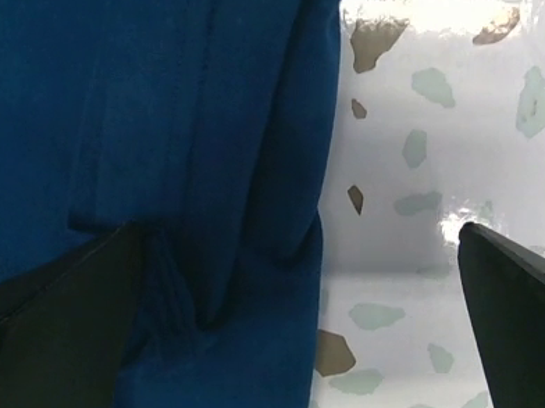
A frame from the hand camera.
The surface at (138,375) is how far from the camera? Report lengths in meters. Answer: 0.17 meters
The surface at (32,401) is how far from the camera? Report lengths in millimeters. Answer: 94 millimeters
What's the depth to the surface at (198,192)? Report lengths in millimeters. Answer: 151 millimeters
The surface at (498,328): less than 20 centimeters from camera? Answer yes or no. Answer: yes
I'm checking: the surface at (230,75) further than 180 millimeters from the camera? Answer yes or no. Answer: no
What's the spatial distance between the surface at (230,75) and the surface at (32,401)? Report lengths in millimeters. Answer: 86 millimeters
